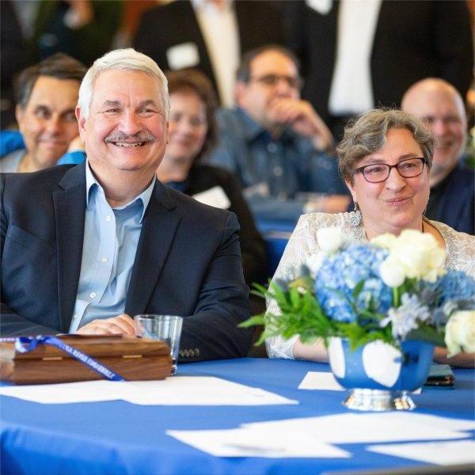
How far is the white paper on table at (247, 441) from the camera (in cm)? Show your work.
Opposite edges: (167, 432), (348, 457)
True size ≈ 31.3 cm
Apparent size = sqrt((348 - 167)^2 + (457 - 432)^2) = 183 px
Focal length ≈ 1970 px
Distance from the camera = focal length * true size / apparent size = 1970 * 31.3 / 183 = 336.9 cm
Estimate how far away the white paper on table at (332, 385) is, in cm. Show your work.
Opposite edges: (299, 383), (421, 389)
True size ≈ 29.0 cm
Apparent size = sqrt((421 - 299)^2 + (389 - 383)^2) = 122 px
Distance from the camera = focal length * true size / apparent size = 1970 * 29.0 / 122 = 468.3 cm
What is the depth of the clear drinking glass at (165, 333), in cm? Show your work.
Opposite edges: (172, 315), (172, 374)
True size ≈ 14.2 cm
Apparent size = 374 - 315 = 59 px
Distance from the camera = focal length * true size / apparent size = 1970 * 14.2 / 59 = 474.1 cm
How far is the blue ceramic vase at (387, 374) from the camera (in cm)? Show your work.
Opposite edges: (329, 363), (432, 363)
True size ≈ 21.0 cm
Apparent size = 432 - 329 = 103 px
Distance from the camera = focal length * true size / apparent size = 1970 * 21.0 / 103 = 401.7 cm
